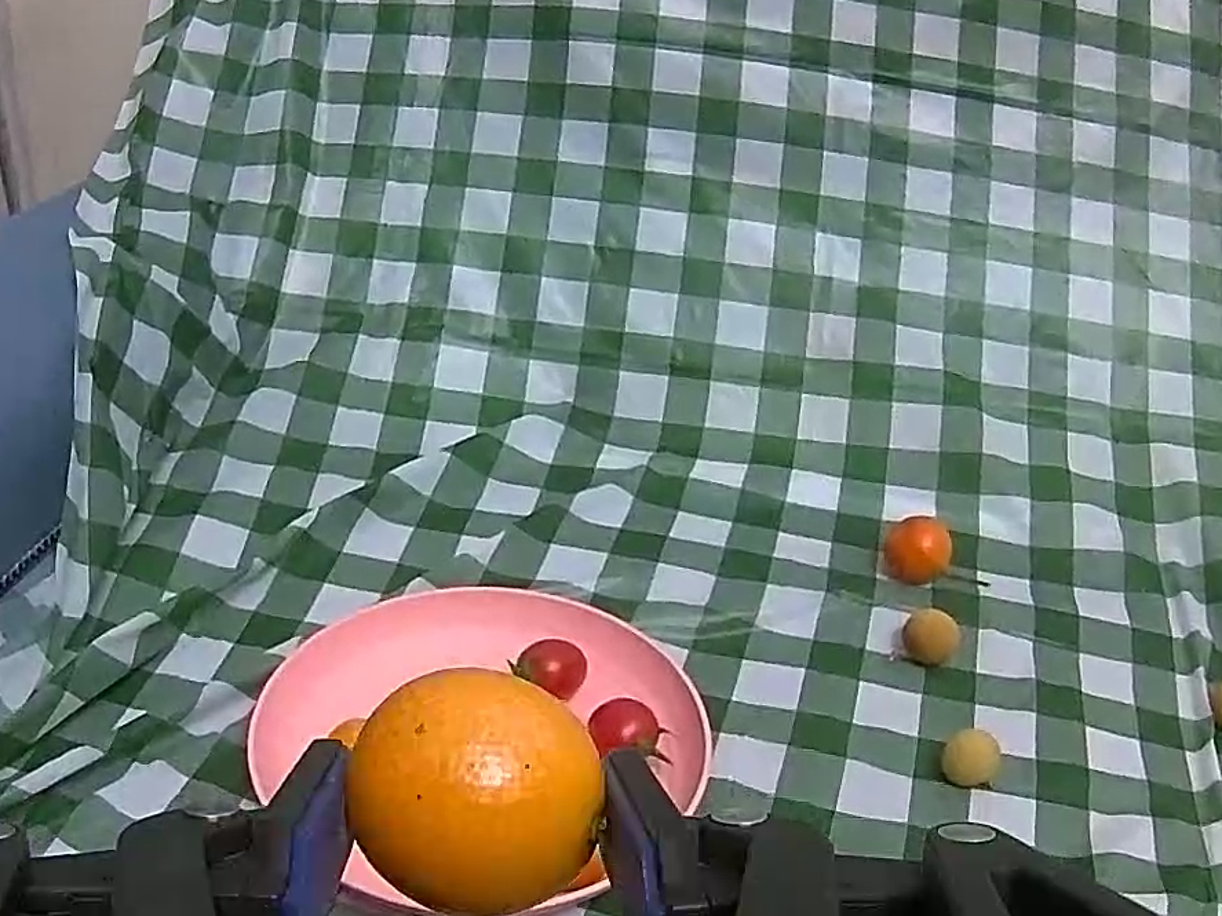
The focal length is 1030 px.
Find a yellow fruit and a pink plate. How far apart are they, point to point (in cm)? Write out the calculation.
Yellow fruit: pixel (477, 783), depth ≈ 12.1 cm
Pink plate: pixel (369, 652), depth ≈ 49.2 cm
Gap across the image ≈ 6.0 cm
Depth gap = 49.2 - 12.1 = 37.1 cm
Total distance = sqrt(gap across the image^2 + depth gap^2) = sqrt(6.0^2 + 37.1^2) = 37.6 cm
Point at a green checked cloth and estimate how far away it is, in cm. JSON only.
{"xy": [615, 211], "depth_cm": 68.3}
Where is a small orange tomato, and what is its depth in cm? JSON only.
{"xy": [920, 546], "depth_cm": 52.8}
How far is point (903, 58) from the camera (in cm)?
62.2
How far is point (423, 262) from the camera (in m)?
0.699
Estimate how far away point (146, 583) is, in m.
0.542
